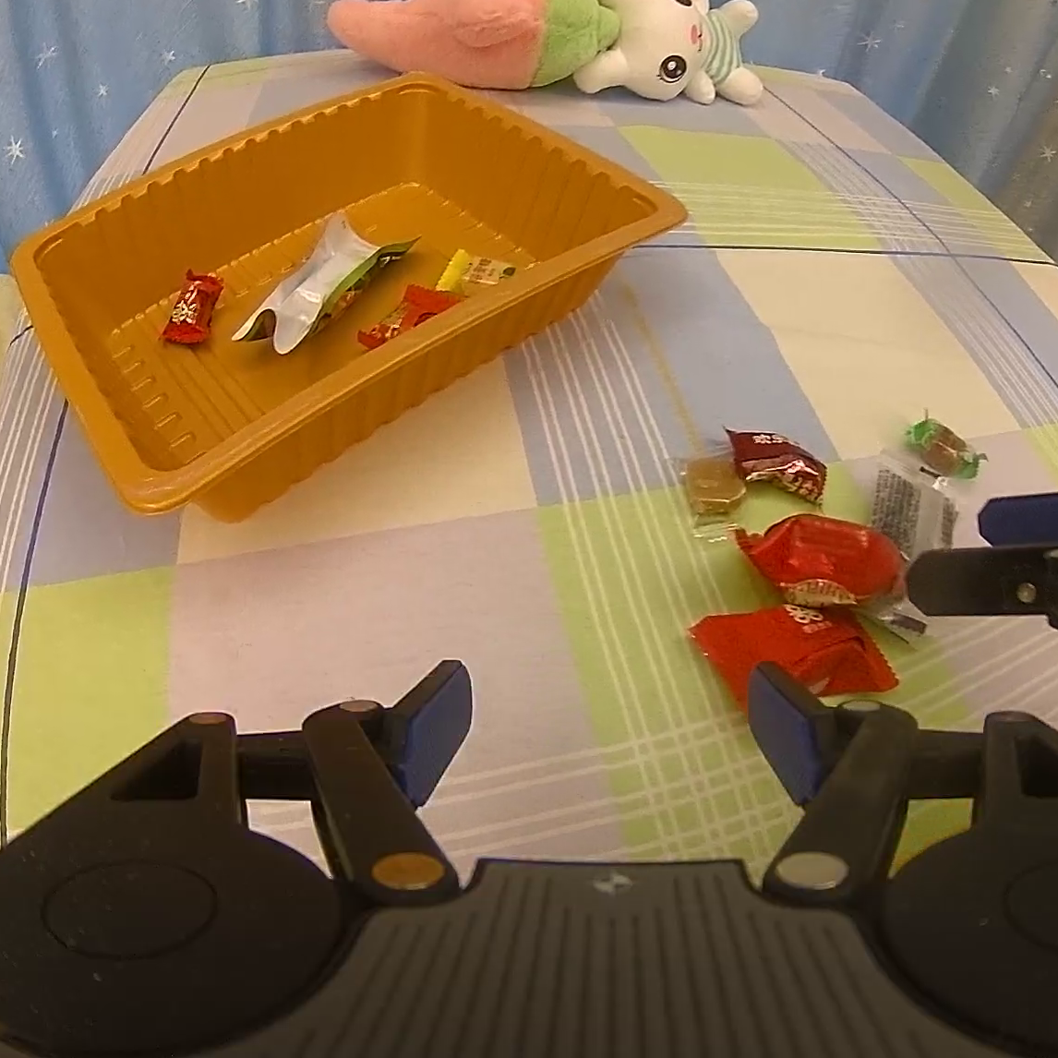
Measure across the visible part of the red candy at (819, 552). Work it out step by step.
True span ~ 3.2 cm
Endpoints: (819, 515), (819, 606)
Apparent span = 606 - 515 = 91 px
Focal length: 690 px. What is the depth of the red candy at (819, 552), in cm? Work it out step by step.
Depth = focal length * true span / apparent span = 690 * 3.2 / 91 = 24.3 cm
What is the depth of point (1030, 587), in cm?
15.8
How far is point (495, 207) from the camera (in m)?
0.365
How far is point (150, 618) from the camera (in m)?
0.212
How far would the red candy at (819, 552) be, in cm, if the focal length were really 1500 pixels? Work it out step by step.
Depth = focal length * true span / apparent span = 1500 * 3.2 / 91 = 52.7 cm
